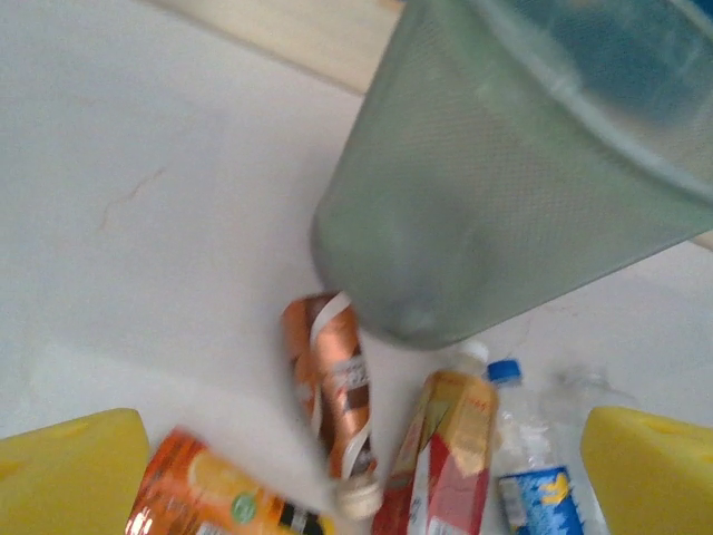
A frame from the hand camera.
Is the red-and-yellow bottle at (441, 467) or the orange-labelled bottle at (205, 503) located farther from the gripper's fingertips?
The red-and-yellow bottle
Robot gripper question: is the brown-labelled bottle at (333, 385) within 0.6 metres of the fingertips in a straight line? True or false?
True
